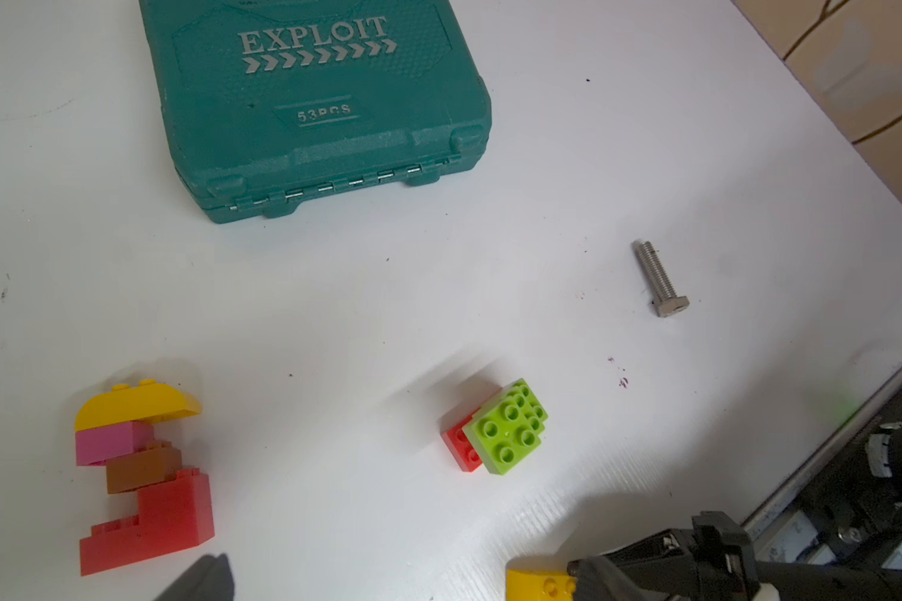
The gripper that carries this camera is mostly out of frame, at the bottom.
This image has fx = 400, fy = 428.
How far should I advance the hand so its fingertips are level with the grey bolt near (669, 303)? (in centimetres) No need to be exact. Estimated 26 centimetres.
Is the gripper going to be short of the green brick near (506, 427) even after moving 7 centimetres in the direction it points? yes
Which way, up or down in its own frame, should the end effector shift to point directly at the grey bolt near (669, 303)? Move down.
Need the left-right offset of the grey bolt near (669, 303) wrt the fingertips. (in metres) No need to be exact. 0.22 metres right, roughly.
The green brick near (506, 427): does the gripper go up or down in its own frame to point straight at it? Move the gripper down.
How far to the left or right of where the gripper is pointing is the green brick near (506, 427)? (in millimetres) About 64 millimetres right.
